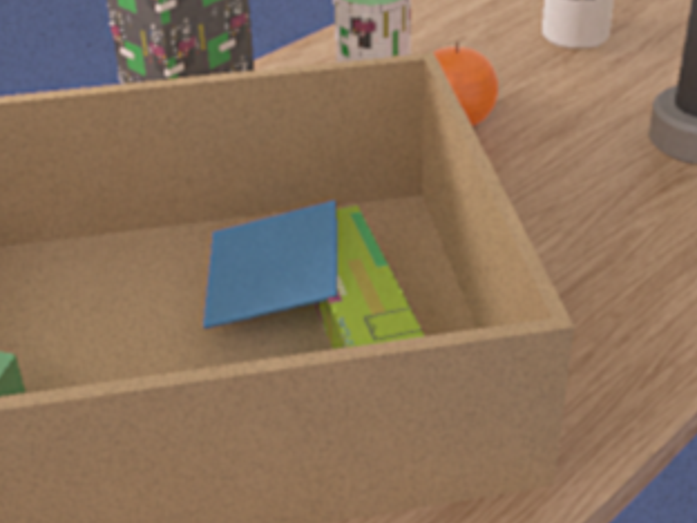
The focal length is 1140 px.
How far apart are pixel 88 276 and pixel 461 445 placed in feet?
1.05

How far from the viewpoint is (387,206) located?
33.84 inches

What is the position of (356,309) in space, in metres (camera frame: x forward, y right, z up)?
(0.707, 0.005, -0.030)

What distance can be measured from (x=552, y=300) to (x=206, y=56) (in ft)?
1.39

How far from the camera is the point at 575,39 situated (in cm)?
104.3

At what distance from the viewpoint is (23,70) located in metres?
2.65

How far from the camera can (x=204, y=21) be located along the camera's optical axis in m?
0.89

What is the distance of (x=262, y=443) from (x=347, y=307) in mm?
148

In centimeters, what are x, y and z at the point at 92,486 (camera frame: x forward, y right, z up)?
(58.0, -12.9, -11.3)

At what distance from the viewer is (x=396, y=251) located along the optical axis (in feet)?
2.68

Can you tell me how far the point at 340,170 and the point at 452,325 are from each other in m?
0.16

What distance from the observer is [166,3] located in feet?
2.79

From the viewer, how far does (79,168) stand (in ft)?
2.63

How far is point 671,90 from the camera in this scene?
92.4cm

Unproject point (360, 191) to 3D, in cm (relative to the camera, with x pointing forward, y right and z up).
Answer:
(85.8, 0.9, 5.3)

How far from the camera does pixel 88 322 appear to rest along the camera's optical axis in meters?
0.76
